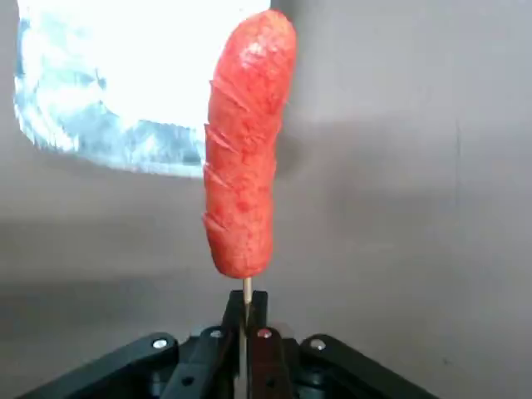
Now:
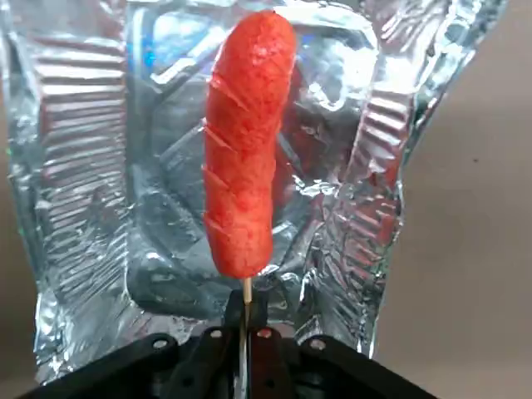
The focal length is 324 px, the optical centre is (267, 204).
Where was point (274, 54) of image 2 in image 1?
moved
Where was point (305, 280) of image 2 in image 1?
hidden
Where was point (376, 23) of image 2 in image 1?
out of view
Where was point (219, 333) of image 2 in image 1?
on the gripper
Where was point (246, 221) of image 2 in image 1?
moved
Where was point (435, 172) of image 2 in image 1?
out of view
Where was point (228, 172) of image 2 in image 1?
moved
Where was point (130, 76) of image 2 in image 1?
out of view
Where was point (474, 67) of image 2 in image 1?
out of view
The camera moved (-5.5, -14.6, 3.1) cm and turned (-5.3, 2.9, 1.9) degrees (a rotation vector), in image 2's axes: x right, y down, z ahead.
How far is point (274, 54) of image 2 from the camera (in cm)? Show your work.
In image 1: it moved, so can't triangulate
Estimated depth ≈ 10.6 cm
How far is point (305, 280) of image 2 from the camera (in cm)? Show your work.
In image 1: hidden, so can't triangulate
Estimated depth ≈ 18.2 cm
